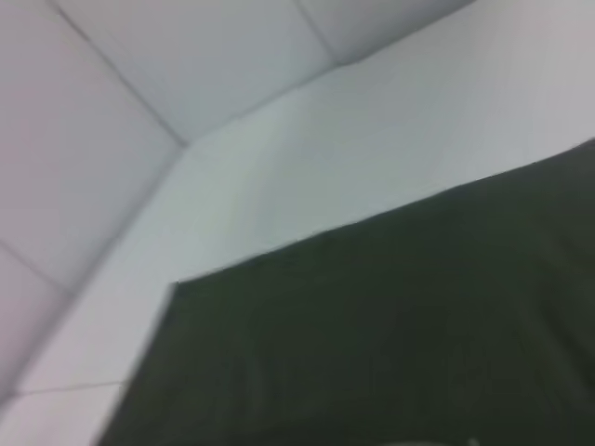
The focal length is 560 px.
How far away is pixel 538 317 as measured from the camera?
37.7 centimetres

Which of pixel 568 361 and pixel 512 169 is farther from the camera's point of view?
pixel 512 169

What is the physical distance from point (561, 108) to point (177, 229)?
58.2 cm

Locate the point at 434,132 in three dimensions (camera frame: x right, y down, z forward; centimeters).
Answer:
(14.5, -10.2, 62.4)

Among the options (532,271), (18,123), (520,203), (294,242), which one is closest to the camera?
(532,271)

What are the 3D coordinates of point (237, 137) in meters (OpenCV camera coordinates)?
(-0.118, -0.159, 1.018)

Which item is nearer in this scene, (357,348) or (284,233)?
(357,348)

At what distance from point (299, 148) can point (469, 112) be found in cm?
27.9

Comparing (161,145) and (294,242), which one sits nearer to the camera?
(294,242)

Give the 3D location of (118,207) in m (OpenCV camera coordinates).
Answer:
(-0.338, -0.032, 1.037)

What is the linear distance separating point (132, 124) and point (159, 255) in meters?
0.336

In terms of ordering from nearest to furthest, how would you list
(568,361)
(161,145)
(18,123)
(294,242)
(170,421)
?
(568,361), (170,421), (294,242), (18,123), (161,145)

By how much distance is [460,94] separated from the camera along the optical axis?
2.121 ft

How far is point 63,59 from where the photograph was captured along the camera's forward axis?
39.08 inches

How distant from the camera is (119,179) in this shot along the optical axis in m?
1.044

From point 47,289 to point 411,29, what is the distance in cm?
71.1

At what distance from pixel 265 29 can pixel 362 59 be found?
16.6cm

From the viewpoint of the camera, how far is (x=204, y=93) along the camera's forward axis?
105.6 cm

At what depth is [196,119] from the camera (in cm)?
110.8

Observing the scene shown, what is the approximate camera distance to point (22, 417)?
2.460 feet

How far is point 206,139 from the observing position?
1113mm

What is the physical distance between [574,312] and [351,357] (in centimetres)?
17.1

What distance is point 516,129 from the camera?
0.538 meters
